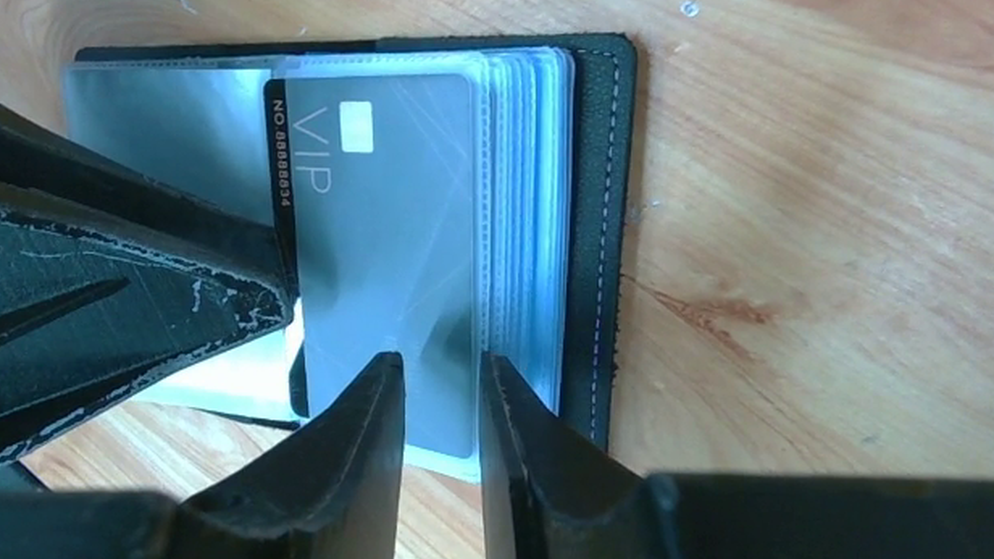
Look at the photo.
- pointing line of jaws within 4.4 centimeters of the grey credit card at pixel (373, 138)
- yes
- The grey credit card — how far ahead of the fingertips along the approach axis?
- around 3.8 centimeters
